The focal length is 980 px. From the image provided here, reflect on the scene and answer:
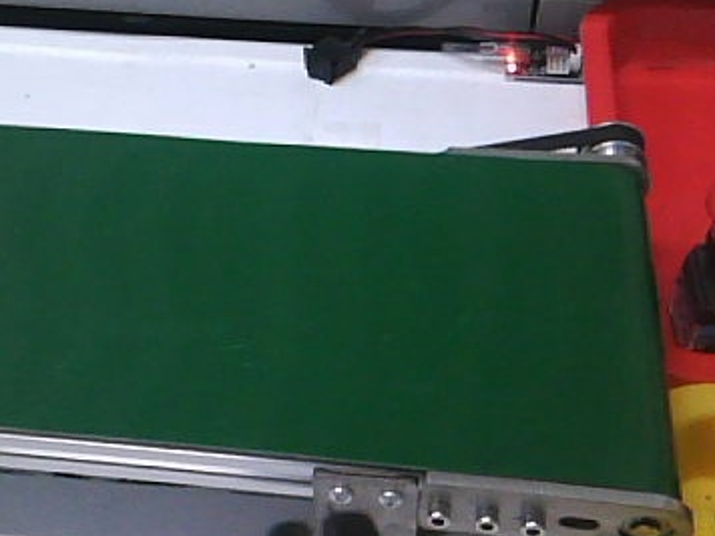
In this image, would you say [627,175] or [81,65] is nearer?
[627,175]

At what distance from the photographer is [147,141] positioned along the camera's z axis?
396 mm

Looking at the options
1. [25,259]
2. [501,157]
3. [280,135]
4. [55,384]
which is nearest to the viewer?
[55,384]

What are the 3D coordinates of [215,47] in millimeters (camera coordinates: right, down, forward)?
(-79, -123, 557)

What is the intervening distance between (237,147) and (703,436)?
0.206m

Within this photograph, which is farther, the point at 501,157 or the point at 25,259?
the point at 501,157

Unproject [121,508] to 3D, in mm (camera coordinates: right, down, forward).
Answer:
(-88, 90, 361)

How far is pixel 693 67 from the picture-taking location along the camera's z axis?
528mm

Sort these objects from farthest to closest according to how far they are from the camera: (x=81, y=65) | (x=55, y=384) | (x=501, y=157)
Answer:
1. (x=81, y=65)
2. (x=501, y=157)
3. (x=55, y=384)

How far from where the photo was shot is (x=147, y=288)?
0.345 metres

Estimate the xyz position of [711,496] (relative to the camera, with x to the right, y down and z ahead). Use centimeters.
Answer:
(12.9, 8.4, 36.0)

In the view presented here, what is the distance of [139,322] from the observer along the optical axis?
1.097ft

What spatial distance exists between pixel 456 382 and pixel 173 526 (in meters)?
0.123

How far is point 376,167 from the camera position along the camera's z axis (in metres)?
0.383

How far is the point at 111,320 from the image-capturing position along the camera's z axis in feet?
1.100

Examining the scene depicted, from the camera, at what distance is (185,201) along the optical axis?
0.373 m

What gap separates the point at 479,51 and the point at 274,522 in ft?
0.990

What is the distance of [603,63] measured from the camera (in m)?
0.496

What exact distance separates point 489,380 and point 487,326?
22 mm

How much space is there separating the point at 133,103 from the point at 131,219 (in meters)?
0.176

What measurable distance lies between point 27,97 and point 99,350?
0.823 feet

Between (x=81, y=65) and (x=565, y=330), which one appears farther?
(x=81, y=65)

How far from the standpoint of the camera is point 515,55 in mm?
539
